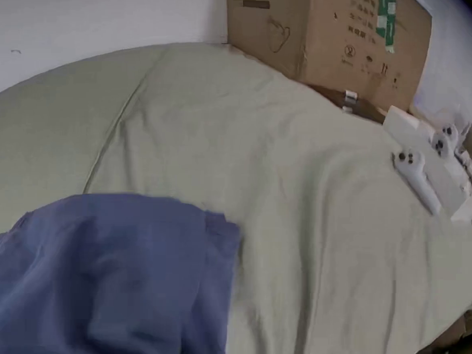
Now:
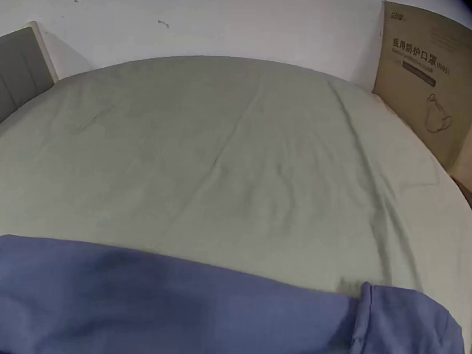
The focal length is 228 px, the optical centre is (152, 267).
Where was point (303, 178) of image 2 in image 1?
[44, 154]
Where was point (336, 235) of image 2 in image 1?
[45, 187]
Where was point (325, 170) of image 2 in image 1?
[70, 137]
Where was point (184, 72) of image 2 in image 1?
[25, 93]
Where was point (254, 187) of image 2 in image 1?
[3, 180]
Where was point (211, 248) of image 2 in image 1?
out of view
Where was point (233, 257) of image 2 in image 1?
out of view
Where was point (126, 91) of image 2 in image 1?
out of view
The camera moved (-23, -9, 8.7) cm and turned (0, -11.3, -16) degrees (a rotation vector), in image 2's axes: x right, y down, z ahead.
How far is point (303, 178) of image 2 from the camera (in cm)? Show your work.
Match in image 1: (44, 154)
Lens distortion: too large to triangulate
Depth ≈ 22.1 cm
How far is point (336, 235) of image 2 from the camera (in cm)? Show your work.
Match in image 1: (45, 187)
Lens distortion: too large to triangulate
Depth ≈ 17.8 cm
